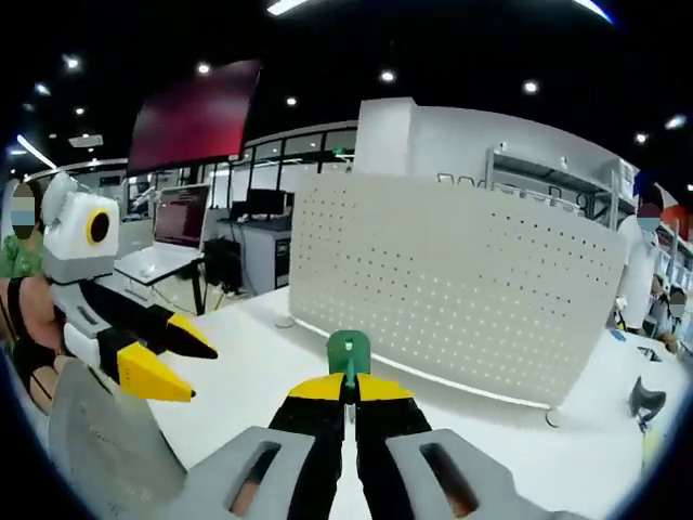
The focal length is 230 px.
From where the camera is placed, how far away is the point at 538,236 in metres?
0.270

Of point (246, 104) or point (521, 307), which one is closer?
point (521, 307)

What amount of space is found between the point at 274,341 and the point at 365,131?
2850 mm

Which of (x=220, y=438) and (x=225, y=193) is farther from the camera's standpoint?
(x=225, y=193)

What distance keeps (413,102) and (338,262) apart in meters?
2.842

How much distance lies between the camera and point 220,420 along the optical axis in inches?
9.81

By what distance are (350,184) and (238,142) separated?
36.4 centimetres

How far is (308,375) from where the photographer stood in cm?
39.6

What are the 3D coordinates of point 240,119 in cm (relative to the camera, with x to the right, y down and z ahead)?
(-30.5, -41.4, 48.8)

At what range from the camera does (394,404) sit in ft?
0.247

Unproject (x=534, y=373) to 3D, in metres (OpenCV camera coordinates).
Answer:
(0.350, 0.200, 0.294)

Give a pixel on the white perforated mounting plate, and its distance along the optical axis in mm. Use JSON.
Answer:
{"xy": [455, 293], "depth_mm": 365}

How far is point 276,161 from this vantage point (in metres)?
4.321

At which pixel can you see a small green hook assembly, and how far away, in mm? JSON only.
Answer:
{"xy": [349, 353], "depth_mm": 125}

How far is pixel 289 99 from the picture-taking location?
265.1 cm

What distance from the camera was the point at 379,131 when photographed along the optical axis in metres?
2.475

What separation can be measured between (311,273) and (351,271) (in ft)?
0.363

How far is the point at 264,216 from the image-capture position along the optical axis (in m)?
2.857

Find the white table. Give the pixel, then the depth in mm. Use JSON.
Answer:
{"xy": [249, 369], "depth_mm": 380}

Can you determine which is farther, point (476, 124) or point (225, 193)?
point (225, 193)
